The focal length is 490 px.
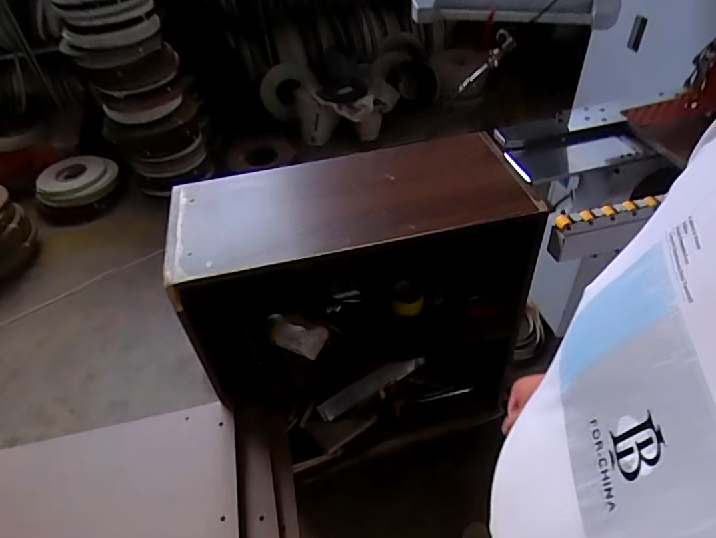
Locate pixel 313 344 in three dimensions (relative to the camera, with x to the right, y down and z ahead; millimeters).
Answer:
(-116, 195, 1262)

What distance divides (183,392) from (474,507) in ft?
3.758

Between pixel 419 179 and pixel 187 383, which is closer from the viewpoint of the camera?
pixel 419 179

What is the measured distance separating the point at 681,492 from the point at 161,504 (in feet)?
3.524

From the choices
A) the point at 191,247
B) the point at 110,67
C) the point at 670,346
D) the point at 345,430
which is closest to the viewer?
the point at 670,346

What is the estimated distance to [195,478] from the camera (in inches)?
42.27

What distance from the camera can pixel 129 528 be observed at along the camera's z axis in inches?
40.06

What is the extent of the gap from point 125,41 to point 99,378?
123.8 centimetres

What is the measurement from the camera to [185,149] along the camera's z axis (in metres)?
2.279

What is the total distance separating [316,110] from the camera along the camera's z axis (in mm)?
2479

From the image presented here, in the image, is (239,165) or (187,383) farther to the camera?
(239,165)

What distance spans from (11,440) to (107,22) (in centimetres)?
144.6

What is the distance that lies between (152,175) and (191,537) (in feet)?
5.839

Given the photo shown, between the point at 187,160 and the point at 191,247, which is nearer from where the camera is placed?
the point at 191,247

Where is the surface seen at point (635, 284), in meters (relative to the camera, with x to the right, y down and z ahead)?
(0.159, 0.009, 0.280)

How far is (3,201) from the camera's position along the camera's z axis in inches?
80.90

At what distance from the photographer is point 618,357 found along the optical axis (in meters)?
0.273

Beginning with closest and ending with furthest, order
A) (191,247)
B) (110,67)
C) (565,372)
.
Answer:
1. (565,372)
2. (191,247)
3. (110,67)

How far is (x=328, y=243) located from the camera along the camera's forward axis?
1040mm

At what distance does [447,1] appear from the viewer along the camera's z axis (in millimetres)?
1145

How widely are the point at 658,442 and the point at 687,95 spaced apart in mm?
1308

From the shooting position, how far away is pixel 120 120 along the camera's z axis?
2.069 m

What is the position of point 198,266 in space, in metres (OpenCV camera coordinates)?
(-0.314, -0.005, 0.962)
